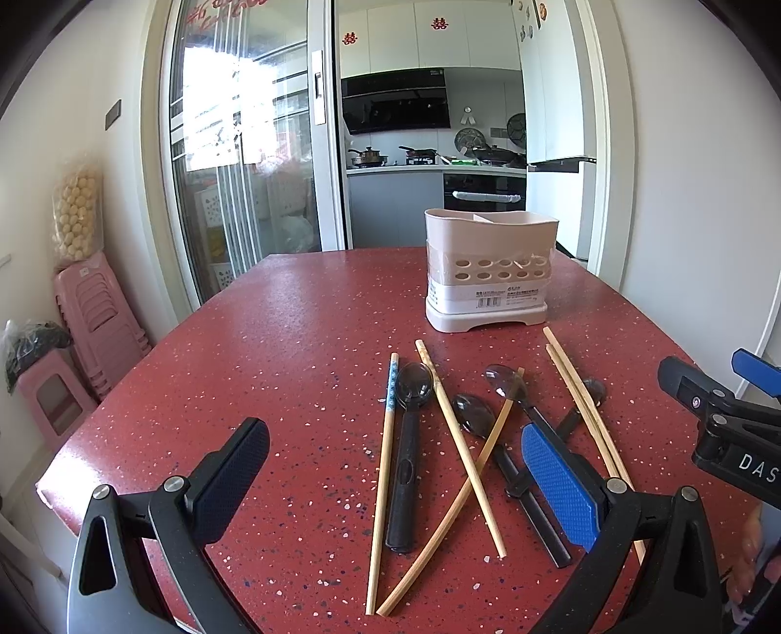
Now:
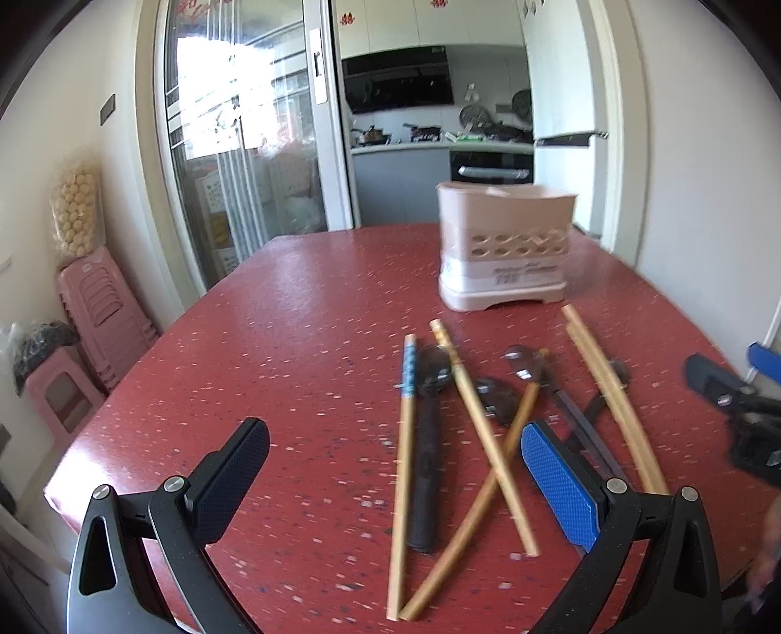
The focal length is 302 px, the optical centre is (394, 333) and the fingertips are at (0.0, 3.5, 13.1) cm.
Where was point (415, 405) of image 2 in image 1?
[396, 418]
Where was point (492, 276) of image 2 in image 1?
[474, 299]
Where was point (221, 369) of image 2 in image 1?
[215, 379]
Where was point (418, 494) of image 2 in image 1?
[397, 499]
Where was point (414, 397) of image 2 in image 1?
[395, 411]
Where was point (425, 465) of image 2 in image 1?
[405, 473]
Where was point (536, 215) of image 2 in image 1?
[519, 240]
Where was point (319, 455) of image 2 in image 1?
[305, 462]
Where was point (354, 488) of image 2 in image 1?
[337, 492]
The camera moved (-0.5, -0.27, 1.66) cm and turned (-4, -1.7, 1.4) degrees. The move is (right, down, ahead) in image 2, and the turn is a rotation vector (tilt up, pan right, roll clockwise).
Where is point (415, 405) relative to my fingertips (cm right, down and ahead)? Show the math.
In image 1: (396, 418)
Lens distortion: small
Without the rotation = (396, 418) rotated by (4, 1.7, -1.4) degrees = (407, 396)
Parallax in y = 396 - 405 = -9 px, too small to triangulate
Estimated depth ≈ 21.7 cm
Right of the camera ≈ 1.6 cm
Down from the camera ≈ 5.3 cm
From the fingertips = (right, down, depth) - fingertips = (1.6, 5.3, 21.7) - (0.0, 3.5, 13.1) = (1.6, 1.8, 8.6) cm
If I closed now, would that point be between the fingertips? no
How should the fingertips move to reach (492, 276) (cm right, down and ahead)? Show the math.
In image 1: (474, 299)
Lens distortion: small
Without the rotation = (474, 299) rotated by (4, 1.7, -1.4) degrees = (483, 275)
Parallax in x = 483 - 492 = -9 px, too small to triangulate
Estimated depth ≈ 30.3 cm
Right of the camera ≈ 10.4 cm
Down from the camera ≈ -6.1 cm
From the fingertips = (right, down, depth) - fingertips = (10.4, -6.1, 30.3) - (0.0, 3.5, 13.1) = (10.4, -9.6, 17.2) cm
If I closed now, would that point be between the fingertips? no
